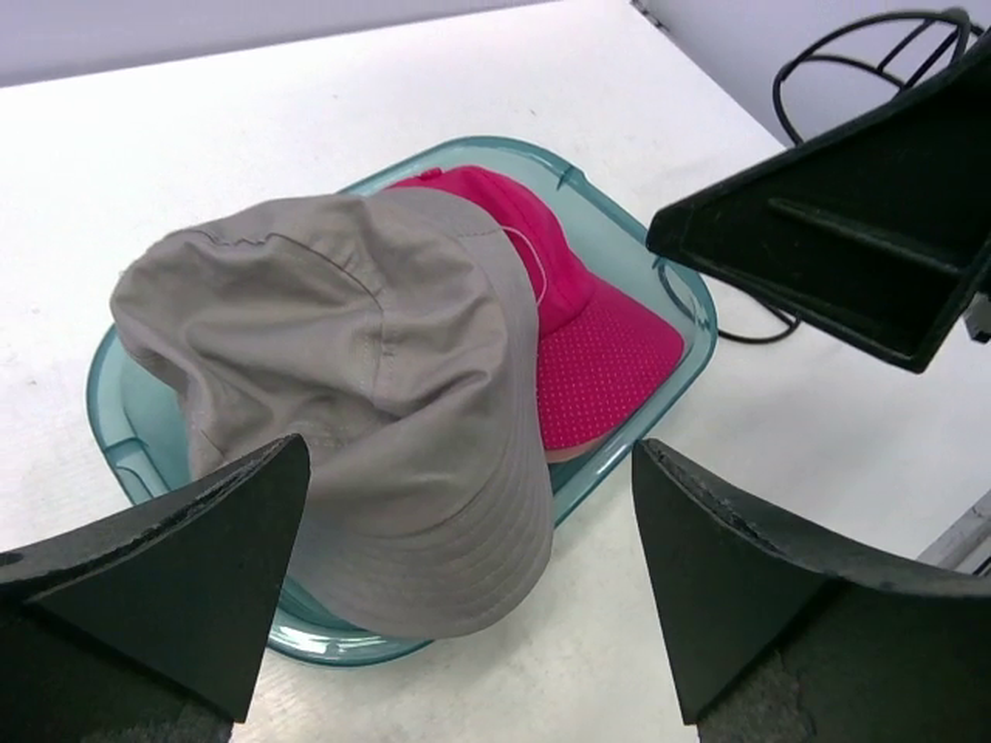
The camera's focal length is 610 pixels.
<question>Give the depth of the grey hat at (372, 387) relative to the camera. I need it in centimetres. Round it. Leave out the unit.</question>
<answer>25</answer>
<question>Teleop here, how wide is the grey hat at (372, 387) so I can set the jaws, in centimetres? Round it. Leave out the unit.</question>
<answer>15</answer>
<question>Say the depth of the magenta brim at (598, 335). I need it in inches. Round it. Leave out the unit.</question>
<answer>15</answer>
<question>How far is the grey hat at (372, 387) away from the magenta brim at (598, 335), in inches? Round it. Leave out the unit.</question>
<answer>7</answer>
